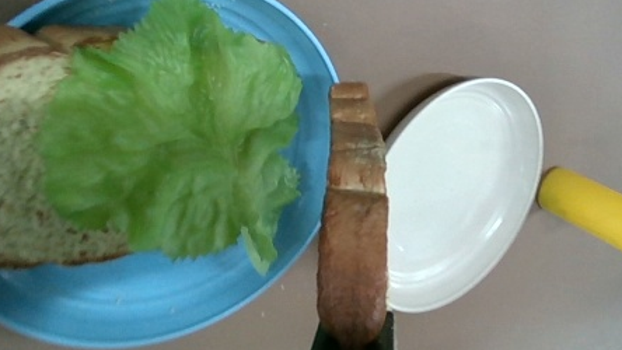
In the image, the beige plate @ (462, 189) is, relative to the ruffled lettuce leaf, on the right.
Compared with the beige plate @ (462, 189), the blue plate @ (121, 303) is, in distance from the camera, closer.
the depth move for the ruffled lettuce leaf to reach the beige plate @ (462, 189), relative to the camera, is farther
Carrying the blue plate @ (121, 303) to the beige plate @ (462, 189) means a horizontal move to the right in the frame.
